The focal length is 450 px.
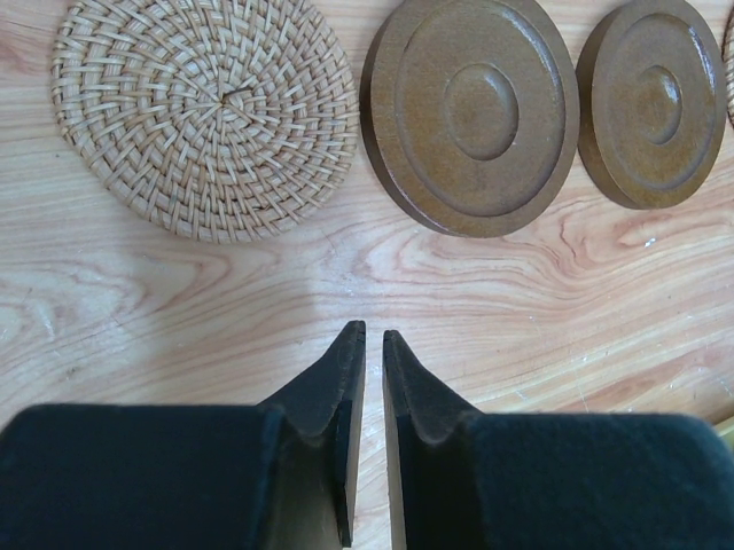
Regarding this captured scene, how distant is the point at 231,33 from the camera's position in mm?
152

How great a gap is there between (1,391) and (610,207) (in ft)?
0.92

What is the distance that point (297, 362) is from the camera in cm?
18.1

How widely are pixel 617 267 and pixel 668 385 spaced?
0.10m

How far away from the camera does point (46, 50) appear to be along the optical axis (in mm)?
136

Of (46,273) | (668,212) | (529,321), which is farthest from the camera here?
(668,212)

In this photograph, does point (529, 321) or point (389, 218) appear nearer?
point (389, 218)

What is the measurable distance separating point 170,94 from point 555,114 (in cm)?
16.5

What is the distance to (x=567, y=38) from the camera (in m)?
0.22

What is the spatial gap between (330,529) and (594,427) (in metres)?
0.06

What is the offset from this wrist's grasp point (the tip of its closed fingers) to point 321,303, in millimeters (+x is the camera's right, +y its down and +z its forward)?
(-21, -9, 33)

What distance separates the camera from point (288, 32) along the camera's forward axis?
6.30 inches

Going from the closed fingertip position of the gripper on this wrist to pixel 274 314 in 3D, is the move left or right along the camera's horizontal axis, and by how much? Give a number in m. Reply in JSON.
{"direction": "left", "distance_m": 0.038}

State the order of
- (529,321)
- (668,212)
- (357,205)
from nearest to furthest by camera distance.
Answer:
(357,205) → (529,321) → (668,212)

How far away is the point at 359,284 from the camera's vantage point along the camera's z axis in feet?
0.62

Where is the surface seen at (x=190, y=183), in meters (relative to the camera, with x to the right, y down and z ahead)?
(-0.062, -0.032, 0.151)

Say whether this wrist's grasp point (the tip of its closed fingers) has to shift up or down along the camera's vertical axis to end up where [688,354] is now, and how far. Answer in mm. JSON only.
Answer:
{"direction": "down", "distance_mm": 31}

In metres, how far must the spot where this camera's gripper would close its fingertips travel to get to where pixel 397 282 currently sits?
0.05

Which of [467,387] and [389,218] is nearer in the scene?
[389,218]

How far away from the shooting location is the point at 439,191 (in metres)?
0.19

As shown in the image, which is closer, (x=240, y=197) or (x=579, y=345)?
(x=240, y=197)

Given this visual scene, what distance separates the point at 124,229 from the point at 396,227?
0.338 feet

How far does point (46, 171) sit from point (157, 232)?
3.7cm

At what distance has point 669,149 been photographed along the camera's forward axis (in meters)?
0.24

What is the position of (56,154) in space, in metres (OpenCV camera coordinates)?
(-0.101, -0.040, 0.140)

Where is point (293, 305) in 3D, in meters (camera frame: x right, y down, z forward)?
(-0.032, 0.010, 0.178)

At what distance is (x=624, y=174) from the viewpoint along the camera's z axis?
22.9cm
